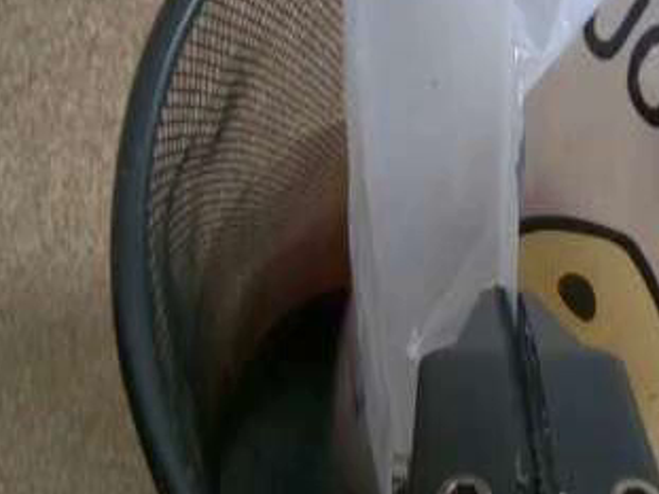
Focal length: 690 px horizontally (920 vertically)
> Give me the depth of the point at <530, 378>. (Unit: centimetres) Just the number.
10.9
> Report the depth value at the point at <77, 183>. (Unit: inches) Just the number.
18.9
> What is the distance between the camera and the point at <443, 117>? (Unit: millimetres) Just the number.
161
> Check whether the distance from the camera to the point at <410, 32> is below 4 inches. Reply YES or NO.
NO
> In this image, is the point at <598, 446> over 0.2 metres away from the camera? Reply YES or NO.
NO
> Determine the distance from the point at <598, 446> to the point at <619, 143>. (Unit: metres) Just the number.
0.163
